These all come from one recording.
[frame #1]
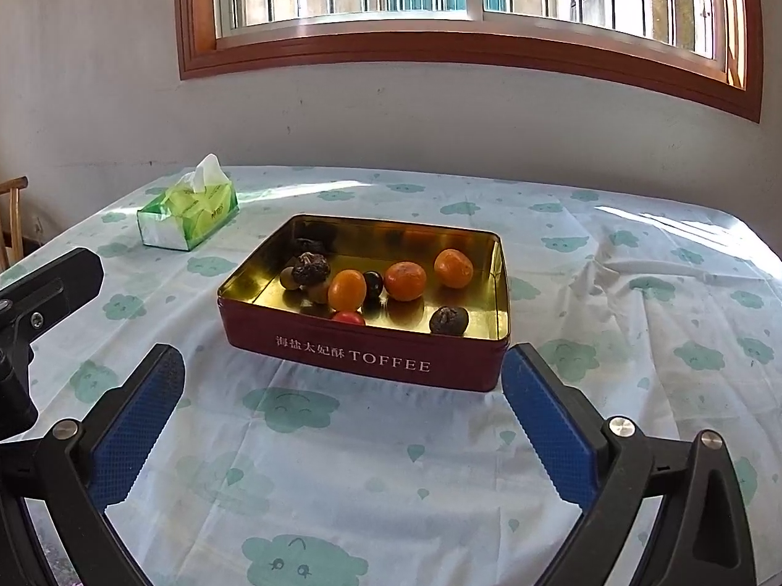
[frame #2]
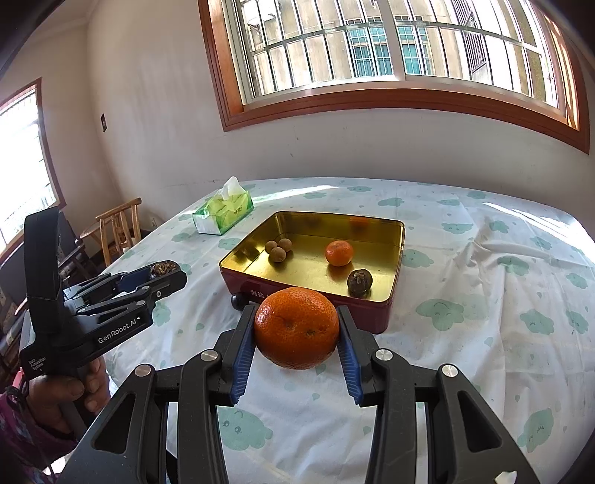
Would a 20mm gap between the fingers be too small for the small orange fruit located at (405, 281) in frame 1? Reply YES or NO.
YES
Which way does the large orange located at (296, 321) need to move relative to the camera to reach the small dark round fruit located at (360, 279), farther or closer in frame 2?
farther
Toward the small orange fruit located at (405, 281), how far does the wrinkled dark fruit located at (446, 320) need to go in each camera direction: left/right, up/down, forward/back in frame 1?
left by 29mm; up by 29mm; forward by 45mm
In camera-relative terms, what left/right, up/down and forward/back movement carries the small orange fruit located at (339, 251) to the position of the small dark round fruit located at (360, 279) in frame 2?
right by 19mm; down by 37mm; back by 44mm
